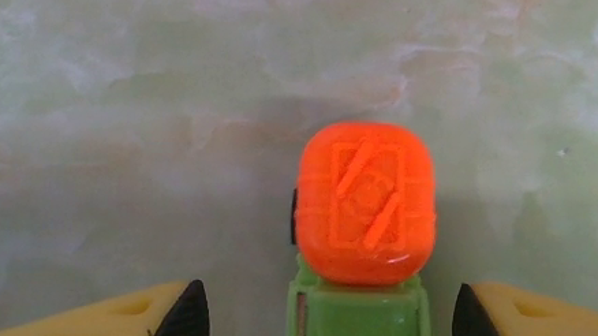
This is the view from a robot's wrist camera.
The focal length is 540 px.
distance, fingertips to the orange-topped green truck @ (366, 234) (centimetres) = 1.1
